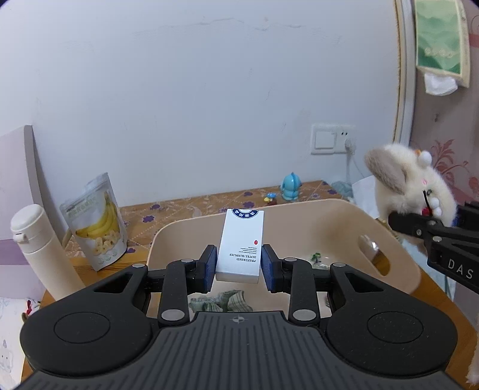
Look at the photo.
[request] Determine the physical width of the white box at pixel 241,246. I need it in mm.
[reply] approx. 27 mm
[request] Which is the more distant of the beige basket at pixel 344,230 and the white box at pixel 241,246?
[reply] the beige basket
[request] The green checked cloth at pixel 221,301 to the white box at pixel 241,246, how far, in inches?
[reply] approx. 5.7 in
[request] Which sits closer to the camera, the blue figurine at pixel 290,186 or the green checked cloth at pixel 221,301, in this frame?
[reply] the green checked cloth
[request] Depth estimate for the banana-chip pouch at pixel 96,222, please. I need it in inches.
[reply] approx. 13.3 in
